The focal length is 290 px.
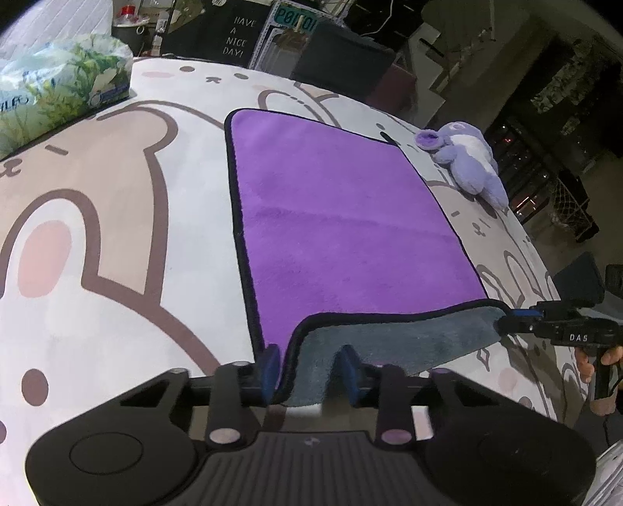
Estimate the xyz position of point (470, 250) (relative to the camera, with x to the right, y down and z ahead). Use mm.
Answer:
(227, -48, 365)

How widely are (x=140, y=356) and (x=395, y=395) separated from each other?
13.3cm

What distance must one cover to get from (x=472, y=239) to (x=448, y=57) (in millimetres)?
2244

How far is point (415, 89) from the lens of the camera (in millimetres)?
1826

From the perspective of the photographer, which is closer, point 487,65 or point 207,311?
point 207,311

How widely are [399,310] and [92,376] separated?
224 millimetres

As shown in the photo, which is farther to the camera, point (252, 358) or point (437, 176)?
point (437, 176)

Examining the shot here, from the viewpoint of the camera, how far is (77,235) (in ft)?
0.492

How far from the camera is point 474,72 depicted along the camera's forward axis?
2036mm

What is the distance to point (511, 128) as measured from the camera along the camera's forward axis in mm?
2094

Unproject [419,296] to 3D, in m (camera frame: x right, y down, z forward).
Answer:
(0.099, 0.011, 0.254)

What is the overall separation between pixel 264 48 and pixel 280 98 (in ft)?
5.300

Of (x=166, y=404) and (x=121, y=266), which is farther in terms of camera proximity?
(x=121, y=266)

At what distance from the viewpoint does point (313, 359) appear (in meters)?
0.163

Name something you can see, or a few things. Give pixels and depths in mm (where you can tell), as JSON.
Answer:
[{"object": "tissue pack", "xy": [55, 90]}, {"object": "purple plush toy", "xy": [467, 160], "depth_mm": 448}, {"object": "purple towel", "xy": [343, 218], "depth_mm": 261}]

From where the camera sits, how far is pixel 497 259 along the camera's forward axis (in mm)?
398

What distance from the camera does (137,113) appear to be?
233mm

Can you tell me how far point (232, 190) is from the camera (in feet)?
0.737
